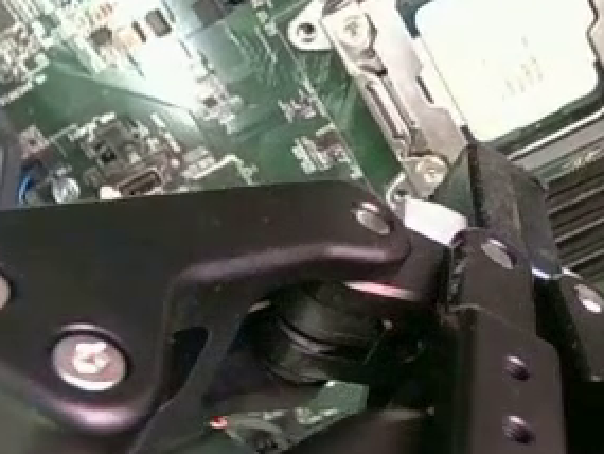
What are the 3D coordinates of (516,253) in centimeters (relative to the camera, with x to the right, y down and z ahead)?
(3.3, 0.4, 12.5)

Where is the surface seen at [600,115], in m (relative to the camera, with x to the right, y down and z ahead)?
(0.086, -0.032, 0.232)

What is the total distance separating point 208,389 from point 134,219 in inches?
0.91

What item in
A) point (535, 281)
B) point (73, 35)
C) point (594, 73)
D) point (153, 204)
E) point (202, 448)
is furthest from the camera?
point (202, 448)

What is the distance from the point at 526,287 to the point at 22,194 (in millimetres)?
167

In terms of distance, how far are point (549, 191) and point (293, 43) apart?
0.088 meters

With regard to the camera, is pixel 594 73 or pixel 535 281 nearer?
pixel 535 281

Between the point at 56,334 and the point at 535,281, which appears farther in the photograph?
the point at 535,281

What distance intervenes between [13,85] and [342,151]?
9.5cm

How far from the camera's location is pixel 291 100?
0.247m

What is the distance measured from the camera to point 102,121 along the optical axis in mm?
256

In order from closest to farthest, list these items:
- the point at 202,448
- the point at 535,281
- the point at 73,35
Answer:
the point at 535,281
the point at 73,35
the point at 202,448

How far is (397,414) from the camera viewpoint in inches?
3.43

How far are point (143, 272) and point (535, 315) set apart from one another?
6.1 cm

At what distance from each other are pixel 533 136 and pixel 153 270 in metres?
0.175

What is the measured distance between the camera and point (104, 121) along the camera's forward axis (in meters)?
0.256

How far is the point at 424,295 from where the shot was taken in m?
0.113

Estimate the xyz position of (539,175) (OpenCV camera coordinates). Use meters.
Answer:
(0.072, -0.016, 0.247)

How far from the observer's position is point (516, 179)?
15.4 centimetres

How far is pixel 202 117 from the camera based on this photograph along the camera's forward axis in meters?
0.252

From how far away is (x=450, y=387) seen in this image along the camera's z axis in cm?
8.6

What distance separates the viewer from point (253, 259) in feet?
0.313

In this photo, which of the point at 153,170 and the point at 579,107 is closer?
the point at 579,107
